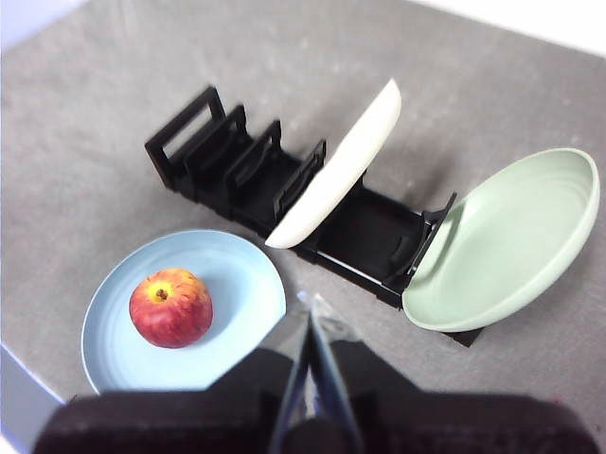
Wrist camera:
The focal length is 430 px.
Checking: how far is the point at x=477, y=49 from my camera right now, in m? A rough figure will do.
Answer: It's roughly 0.67 m from the lens.
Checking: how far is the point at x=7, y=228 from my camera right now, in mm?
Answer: Depth: 516 mm.
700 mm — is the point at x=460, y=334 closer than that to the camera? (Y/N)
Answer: Y
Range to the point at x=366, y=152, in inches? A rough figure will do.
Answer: The depth is 13 in.
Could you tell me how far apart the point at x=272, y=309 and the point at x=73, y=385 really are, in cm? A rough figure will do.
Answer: Roughly 20 cm in a straight line.
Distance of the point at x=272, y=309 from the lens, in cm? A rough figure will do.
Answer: About 44 cm from the camera.
